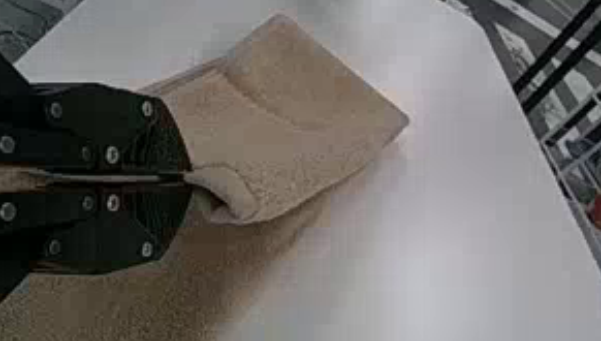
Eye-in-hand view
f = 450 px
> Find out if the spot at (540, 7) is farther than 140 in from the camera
Yes
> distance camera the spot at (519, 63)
Roughly 3.677 m
